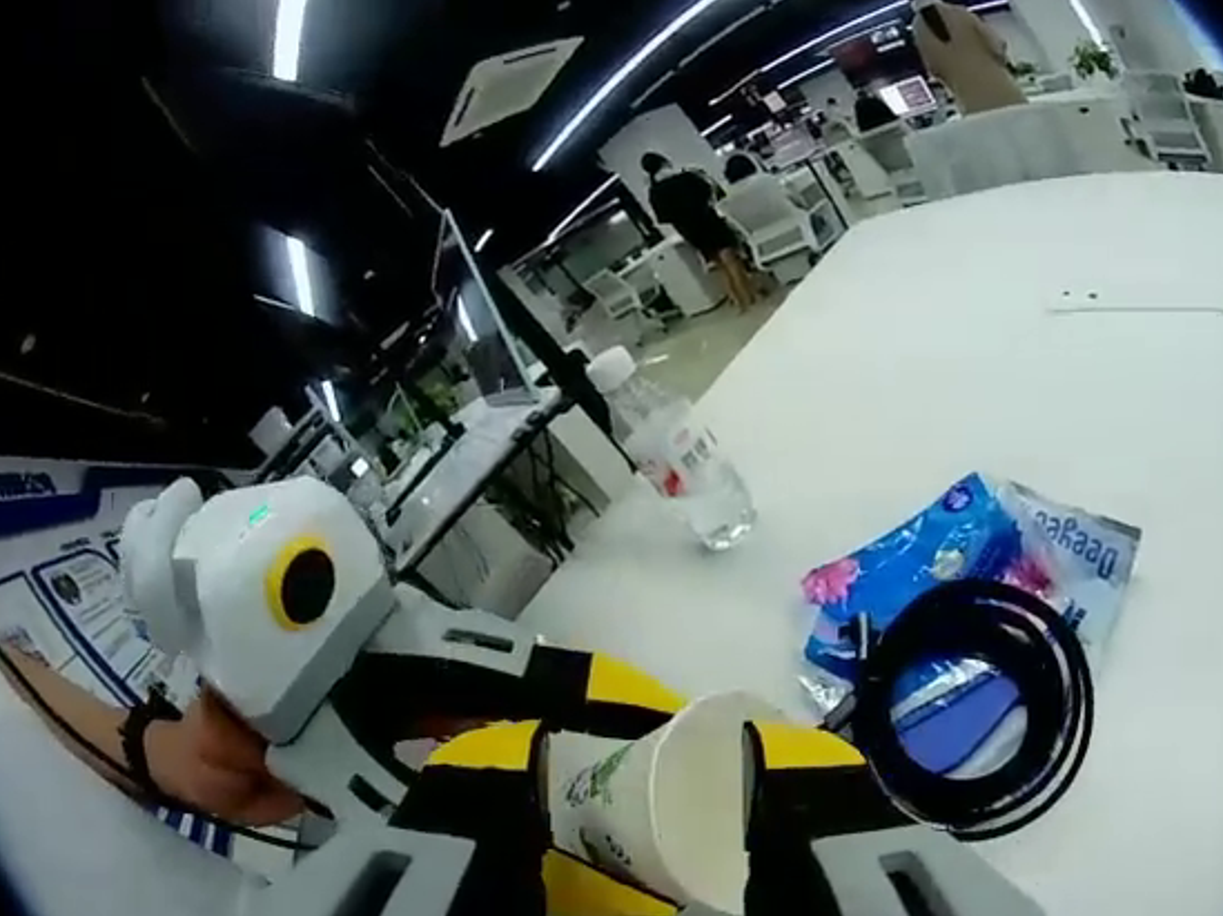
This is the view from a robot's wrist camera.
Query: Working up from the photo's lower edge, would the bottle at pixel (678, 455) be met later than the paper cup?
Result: yes
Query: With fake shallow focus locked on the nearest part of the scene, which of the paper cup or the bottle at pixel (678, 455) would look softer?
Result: the bottle
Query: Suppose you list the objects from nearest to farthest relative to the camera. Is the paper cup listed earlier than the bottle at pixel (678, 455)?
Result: yes
